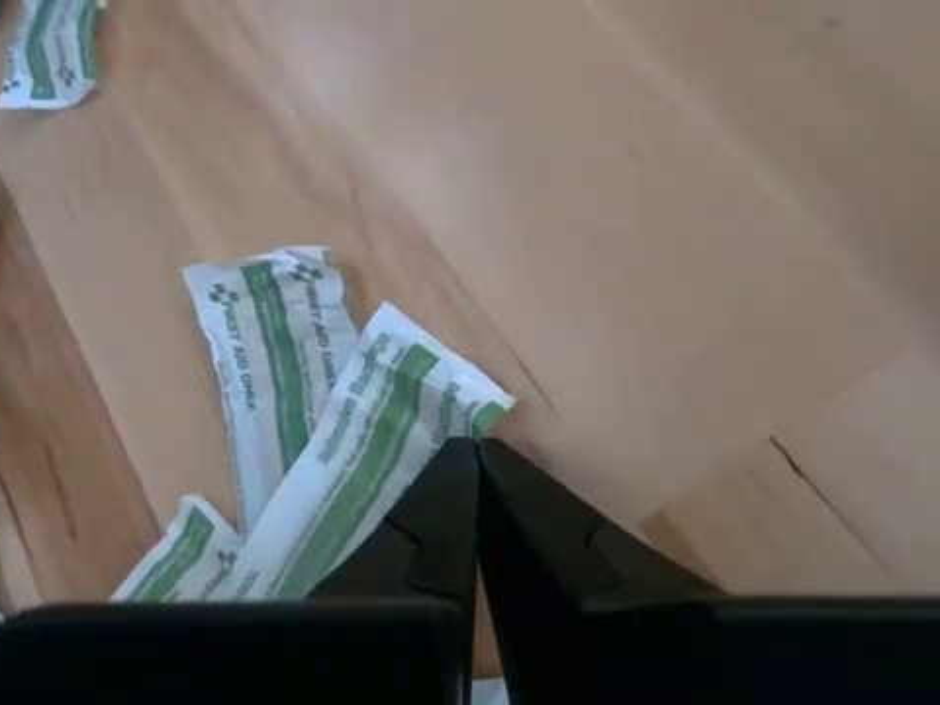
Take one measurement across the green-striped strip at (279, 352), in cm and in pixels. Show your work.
Physical size ≈ 3.7 cm
Edge pixels: (261, 264), (300, 452)
Size in the image = sqrt((300 - 261)^2 + (452 - 264)^2) = 192 px
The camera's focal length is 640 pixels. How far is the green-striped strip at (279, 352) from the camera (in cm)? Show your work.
Depth = focal length * physical size / size in the image = 640 * 3.7 / 192 = 12.3 cm
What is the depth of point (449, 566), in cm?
6.3
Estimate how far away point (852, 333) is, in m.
0.084
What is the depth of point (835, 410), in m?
0.085
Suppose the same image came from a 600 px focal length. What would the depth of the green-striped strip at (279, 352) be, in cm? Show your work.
Depth = focal length * physical size / size in the image = 600 * 3.7 / 192 = 11.6 cm
